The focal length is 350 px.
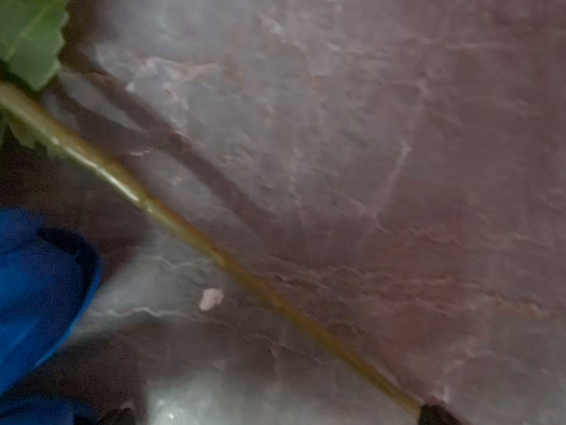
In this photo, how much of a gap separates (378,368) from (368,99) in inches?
3.00

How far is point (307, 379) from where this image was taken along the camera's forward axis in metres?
0.107

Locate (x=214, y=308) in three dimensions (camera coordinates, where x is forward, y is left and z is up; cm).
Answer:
(10.0, 2.0, -2.6)

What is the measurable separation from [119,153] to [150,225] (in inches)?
0.76

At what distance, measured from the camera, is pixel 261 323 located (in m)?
0.103

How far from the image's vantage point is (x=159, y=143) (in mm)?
94

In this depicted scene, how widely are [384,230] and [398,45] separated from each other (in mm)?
49

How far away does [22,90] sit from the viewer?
7.7 cm

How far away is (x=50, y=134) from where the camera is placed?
76mm

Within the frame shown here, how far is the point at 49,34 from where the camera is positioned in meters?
0.076

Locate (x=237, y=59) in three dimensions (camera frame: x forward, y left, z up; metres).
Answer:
(0.096, 0.012, 0.038)

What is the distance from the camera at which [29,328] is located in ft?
0.229

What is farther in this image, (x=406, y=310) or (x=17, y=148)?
(x=406, y=310)

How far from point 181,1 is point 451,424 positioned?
4.62 inches

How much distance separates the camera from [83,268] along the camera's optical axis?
3.13 inches

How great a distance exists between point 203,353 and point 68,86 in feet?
0.248

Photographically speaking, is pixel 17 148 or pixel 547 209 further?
pixel 547 209

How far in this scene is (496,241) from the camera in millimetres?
113

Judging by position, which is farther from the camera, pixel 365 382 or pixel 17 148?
pixel 365 382

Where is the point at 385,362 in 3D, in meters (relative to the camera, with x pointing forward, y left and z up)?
(0.111, -0.032, -0.044)

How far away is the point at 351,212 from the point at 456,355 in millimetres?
57
